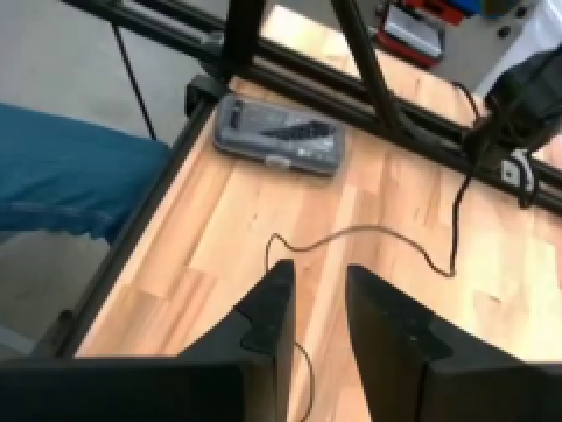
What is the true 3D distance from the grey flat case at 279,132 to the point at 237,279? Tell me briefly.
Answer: Best guess: 6.9 in.
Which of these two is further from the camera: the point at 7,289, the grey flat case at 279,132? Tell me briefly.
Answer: I'd go with the point at 7,289.
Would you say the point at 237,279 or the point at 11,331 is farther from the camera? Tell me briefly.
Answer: That would be the point at 11,331.
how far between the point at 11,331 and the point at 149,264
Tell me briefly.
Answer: It's about 29.1 in.
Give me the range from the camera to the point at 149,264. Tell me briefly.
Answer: 14.2 in from the camera.
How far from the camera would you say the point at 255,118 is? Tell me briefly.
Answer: Its depth is about 17.4 in.
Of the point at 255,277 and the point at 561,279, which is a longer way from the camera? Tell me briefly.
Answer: My answer is the point at 561,279.
